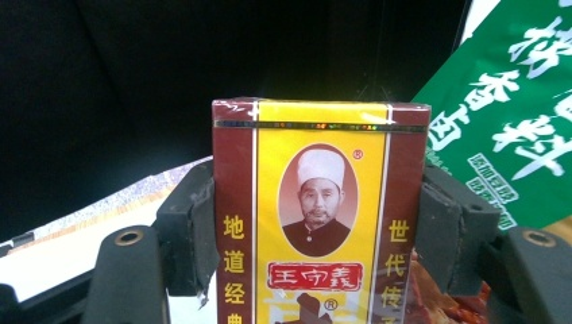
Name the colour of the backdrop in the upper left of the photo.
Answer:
Black
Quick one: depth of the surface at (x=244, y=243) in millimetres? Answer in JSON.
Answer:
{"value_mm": 88}
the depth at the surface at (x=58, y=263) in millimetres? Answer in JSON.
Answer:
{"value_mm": 261}
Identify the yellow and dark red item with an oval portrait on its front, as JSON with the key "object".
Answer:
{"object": "box"}
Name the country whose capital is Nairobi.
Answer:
Kenya
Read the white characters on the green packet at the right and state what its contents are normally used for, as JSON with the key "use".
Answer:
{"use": "seasoning food"}
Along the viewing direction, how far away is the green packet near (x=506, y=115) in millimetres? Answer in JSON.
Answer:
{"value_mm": 137}
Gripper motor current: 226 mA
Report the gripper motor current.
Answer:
226 mA
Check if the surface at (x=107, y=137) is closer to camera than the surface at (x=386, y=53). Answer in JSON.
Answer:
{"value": true}
